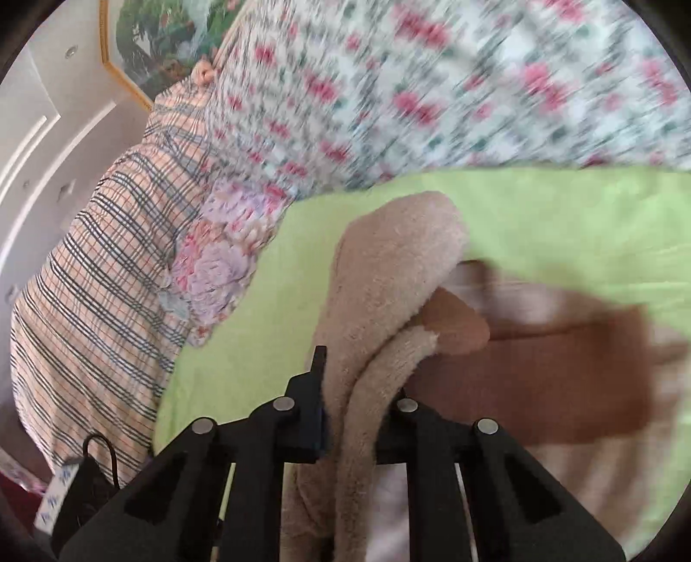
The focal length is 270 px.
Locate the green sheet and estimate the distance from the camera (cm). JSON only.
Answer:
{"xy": [561, 215], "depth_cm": 16.8}

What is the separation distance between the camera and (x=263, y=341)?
0.411 metres

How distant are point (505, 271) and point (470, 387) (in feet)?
0.356

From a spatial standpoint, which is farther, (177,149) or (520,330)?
(177,149)

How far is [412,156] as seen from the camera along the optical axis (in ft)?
0.977

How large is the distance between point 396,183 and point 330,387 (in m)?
0.312

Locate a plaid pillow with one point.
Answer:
[95,276]

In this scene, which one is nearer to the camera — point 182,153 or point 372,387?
point 372,387

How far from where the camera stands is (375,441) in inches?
2.68

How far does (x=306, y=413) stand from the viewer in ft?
0.250

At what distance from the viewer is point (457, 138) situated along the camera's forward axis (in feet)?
0.786

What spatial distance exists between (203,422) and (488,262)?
0.232 metres

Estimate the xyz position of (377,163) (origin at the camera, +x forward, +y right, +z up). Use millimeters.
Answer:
(343, 50, 172)

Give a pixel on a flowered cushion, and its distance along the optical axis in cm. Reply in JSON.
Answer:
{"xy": [215, 268], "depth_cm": 56.9}

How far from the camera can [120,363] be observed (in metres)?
0.455

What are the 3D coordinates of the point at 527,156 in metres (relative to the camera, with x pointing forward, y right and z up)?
(0.199, 0.190, 0.133)

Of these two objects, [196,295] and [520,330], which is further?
[196,295]

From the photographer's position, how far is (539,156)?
18.9 cm

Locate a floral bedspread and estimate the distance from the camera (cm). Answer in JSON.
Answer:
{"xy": [432, 87], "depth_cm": 20.1}

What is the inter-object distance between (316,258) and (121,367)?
1.811 ft

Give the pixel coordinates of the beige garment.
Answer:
(388, 276)

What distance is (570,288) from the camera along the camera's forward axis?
15.4 centimetres
